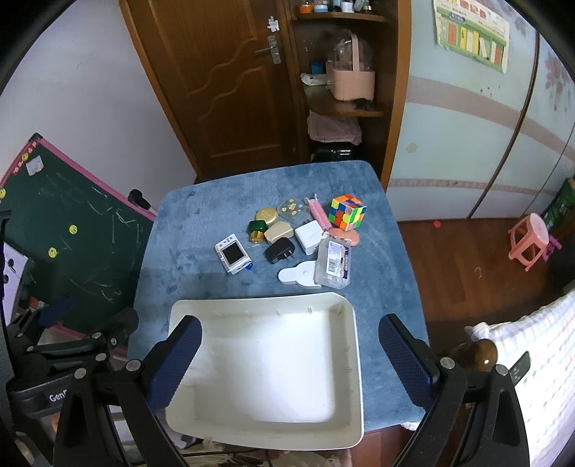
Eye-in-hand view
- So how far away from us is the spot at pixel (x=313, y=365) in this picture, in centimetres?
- 35.8 cm
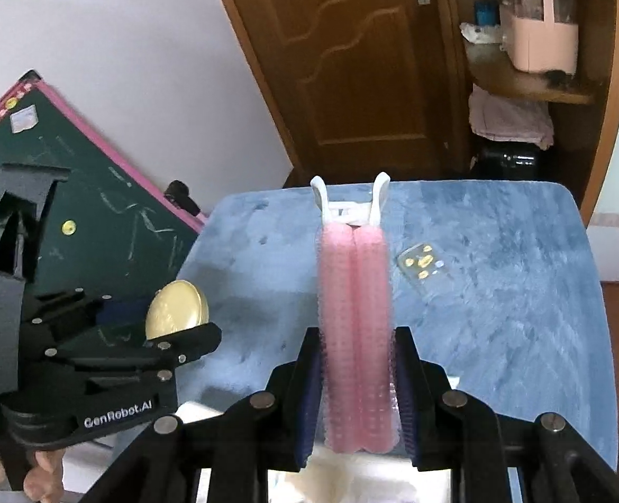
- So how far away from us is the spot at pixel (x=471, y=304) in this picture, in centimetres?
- 35.1 cm
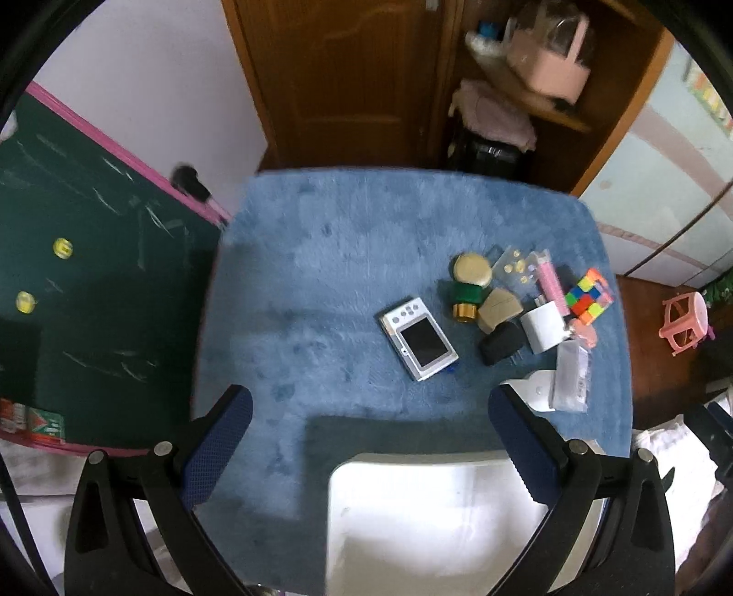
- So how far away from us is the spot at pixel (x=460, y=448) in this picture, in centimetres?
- 29.4 cm
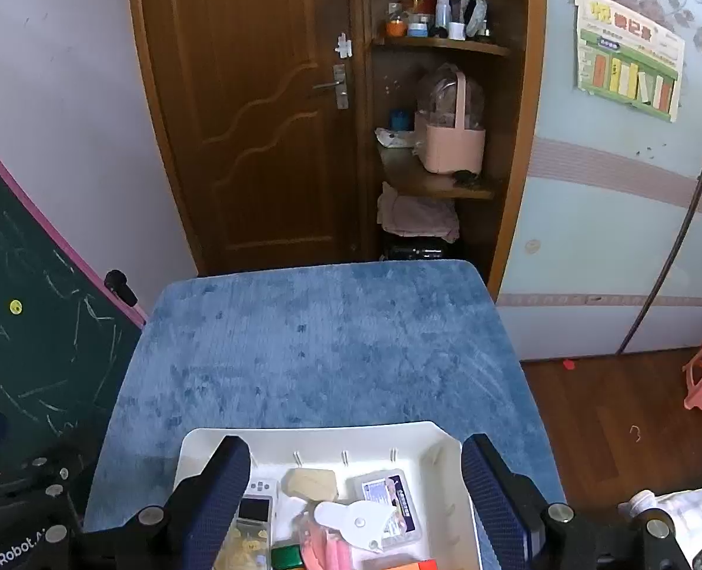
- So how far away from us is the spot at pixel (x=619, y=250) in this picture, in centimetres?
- 98.5 cm
